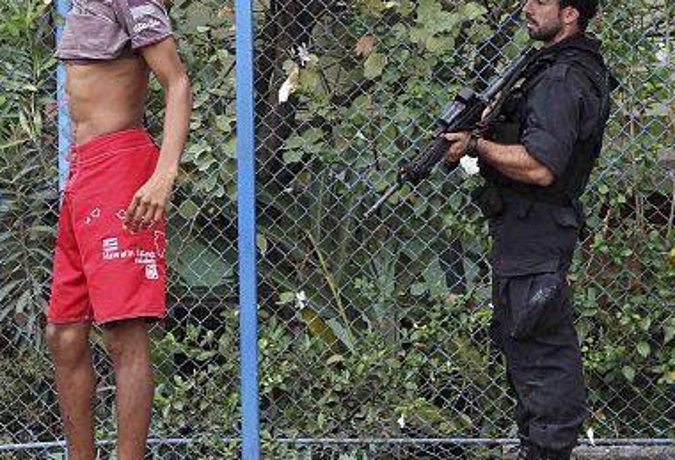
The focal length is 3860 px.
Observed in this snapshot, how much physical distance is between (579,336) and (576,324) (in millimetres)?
57

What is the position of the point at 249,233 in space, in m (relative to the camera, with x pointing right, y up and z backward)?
(-0.31, -0.01, -13.58)

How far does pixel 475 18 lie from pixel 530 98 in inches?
99.7

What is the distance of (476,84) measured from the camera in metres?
16.2

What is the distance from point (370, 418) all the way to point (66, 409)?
12.2 ft

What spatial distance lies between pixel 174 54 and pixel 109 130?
339 mm

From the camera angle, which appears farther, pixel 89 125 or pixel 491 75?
pixel 491 75

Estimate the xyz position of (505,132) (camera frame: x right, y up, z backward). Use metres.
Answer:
(0.60, 0.35, -13.94)

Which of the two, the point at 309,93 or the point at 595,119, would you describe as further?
the point at 309,93

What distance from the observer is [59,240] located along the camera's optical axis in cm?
1265

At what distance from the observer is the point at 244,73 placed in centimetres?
1366

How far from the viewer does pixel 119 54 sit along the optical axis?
1226cm

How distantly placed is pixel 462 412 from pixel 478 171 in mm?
2153

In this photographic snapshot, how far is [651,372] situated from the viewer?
16.2 metres

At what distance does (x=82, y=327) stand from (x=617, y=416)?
14.0ft

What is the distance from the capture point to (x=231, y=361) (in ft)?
53.7

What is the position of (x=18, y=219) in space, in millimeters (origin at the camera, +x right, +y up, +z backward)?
(-1358, 45, -16419)

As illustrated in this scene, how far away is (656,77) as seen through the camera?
16.1 m

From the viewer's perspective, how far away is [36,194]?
53.8ft

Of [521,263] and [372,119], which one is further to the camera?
[372,119]

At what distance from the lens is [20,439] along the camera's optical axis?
54.6 feet
